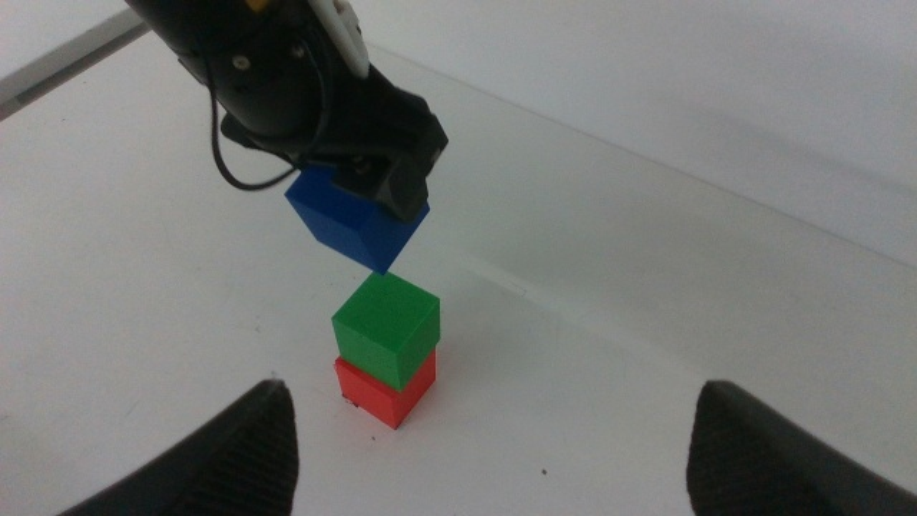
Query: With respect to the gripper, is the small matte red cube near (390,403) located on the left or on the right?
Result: left
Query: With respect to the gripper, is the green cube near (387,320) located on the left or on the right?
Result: left
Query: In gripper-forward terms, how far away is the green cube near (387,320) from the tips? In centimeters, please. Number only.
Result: 26.4
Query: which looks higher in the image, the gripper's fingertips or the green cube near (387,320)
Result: the green cube near (387,320)
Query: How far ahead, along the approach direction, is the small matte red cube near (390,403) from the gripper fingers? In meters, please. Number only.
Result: 0.276
